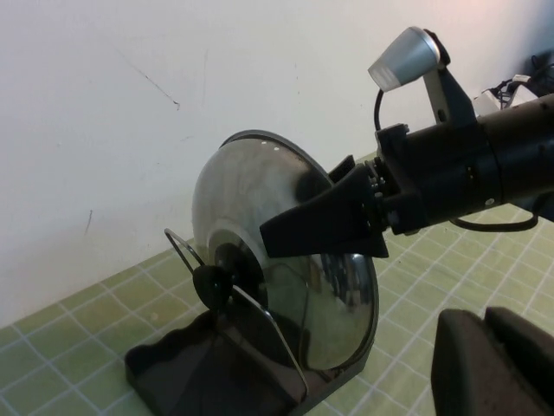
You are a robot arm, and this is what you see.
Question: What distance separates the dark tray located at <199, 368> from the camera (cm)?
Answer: 51.5 cm

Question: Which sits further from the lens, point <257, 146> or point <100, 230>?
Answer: point <100, 230>

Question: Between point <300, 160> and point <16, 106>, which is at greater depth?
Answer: point <16, 106>

